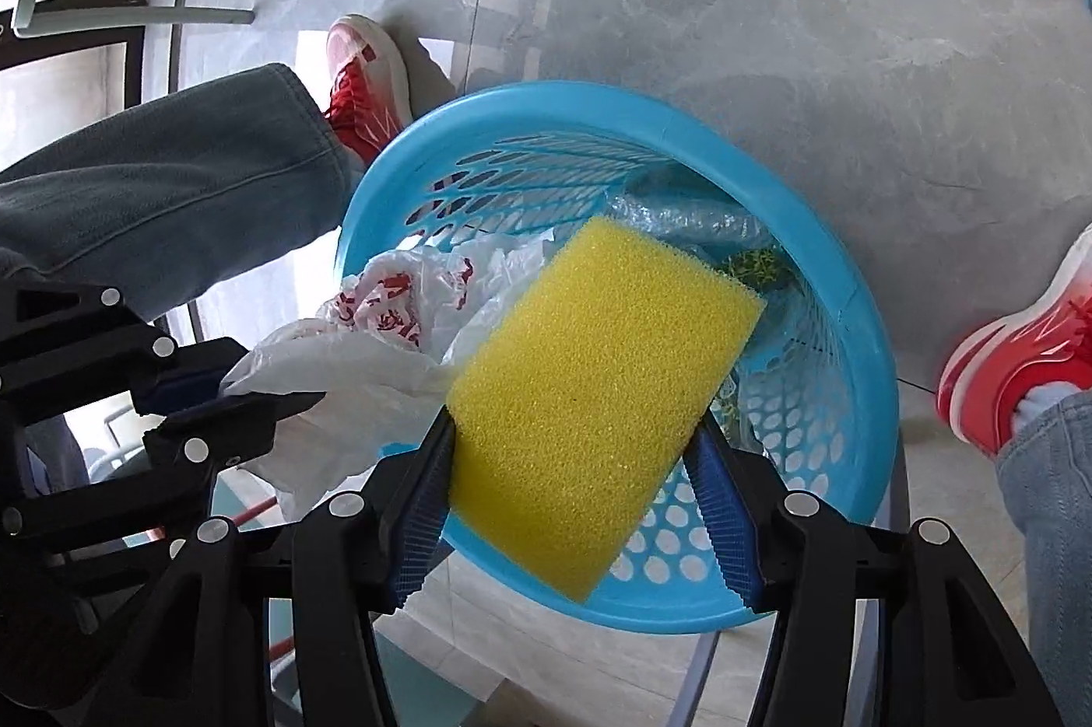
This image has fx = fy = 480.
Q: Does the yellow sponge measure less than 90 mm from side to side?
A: Yep
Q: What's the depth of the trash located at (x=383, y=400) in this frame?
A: 124 mm.
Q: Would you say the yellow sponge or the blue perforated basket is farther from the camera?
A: The blue perforated basket, it's more distant.
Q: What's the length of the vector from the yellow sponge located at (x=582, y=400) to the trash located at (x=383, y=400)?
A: Estimated: 58 mm.
